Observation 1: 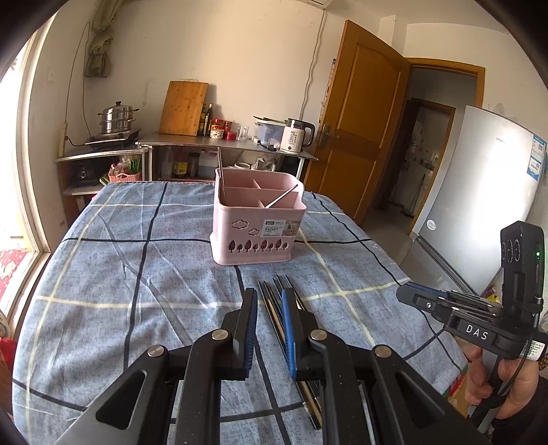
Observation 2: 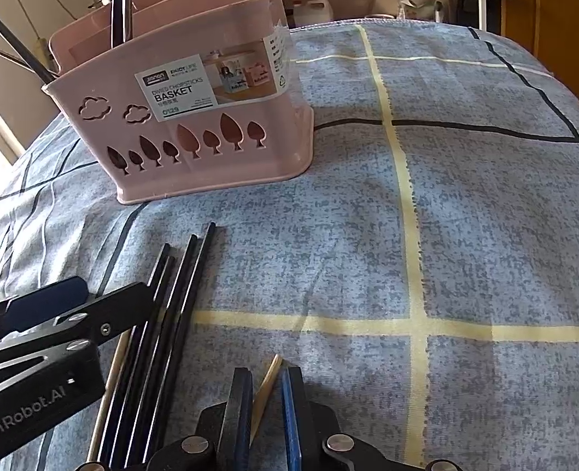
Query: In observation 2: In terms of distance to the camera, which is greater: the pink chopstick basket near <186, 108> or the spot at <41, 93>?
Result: spot at <41, 93>
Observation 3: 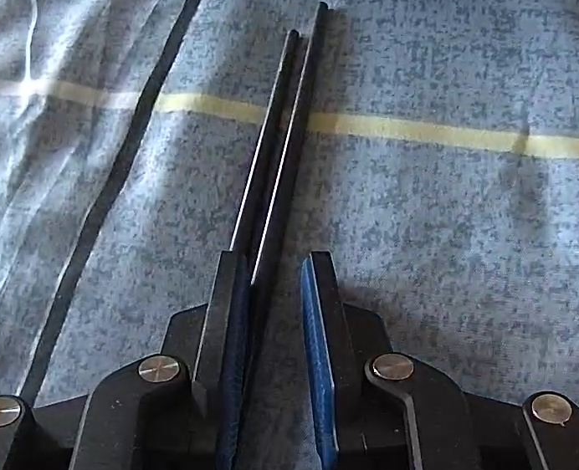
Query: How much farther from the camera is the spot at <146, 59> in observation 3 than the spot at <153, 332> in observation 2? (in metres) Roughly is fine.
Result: 0.03
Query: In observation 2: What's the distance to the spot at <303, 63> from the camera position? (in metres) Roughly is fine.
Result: 0.33
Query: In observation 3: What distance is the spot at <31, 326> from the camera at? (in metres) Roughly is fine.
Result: 0.14
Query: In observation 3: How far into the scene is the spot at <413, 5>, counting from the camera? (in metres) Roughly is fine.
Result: 0.16
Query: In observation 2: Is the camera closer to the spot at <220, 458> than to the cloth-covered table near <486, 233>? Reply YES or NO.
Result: YES
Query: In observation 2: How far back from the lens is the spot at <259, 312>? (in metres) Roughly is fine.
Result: 0.14
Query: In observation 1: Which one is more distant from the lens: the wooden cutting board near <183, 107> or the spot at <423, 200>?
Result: spot at <423, 200>
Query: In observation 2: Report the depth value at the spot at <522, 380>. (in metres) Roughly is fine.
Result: 0.10
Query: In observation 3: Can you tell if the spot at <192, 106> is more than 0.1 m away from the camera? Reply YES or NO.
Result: YES
